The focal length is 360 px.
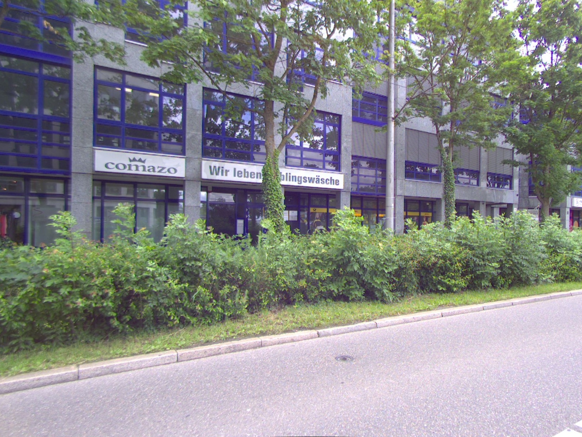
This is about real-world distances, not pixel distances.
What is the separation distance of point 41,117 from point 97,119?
5.76ft

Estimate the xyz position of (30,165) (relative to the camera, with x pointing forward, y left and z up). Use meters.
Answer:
(12.82, 8.85, 1.73)

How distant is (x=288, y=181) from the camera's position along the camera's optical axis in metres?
16.4

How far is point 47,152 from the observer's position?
42.9 ft

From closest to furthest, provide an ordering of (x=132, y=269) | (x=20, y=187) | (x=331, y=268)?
(x=132, y=269) → (x=331, y=268) → (x=20, y=187)

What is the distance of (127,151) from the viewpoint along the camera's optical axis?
1339cm

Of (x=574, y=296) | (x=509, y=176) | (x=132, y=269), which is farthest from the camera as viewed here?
(x=509, y=176)

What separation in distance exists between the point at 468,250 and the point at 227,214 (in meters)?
12.5

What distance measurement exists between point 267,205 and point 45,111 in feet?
27.6

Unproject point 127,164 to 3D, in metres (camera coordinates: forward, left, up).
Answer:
(13.39, 5.90, 1.87)

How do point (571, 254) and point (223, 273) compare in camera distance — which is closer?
point (223, 273)

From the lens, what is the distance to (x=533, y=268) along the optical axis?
8.68 metres

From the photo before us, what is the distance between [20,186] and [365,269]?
14148mm

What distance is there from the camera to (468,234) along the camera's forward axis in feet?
26.2

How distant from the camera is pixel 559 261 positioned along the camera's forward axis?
9.46 m

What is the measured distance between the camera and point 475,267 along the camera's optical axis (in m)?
7.65

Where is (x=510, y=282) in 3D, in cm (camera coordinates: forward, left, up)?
(855, -546, -153)

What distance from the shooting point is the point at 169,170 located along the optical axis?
14078mm

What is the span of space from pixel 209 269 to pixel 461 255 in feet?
17.9

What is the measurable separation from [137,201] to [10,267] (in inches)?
497

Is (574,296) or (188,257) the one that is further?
(574,296)

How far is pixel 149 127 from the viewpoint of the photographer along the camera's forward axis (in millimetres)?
14043

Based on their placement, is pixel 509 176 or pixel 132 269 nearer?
pixel 132 269
